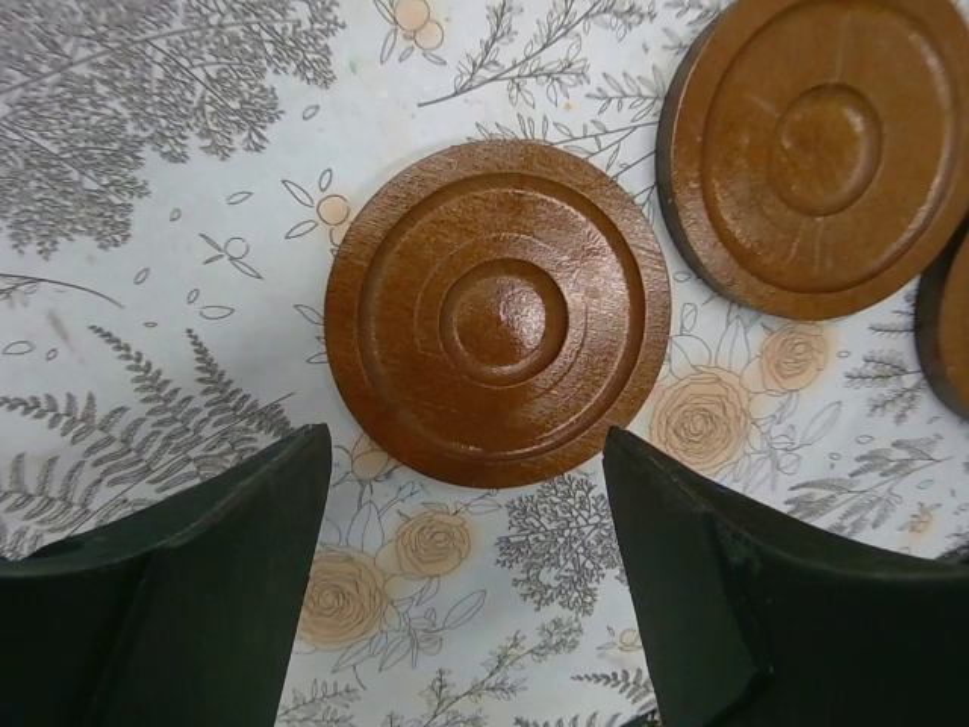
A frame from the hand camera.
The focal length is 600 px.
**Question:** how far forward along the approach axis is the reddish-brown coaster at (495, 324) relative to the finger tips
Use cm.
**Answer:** ~5.0 centimeters

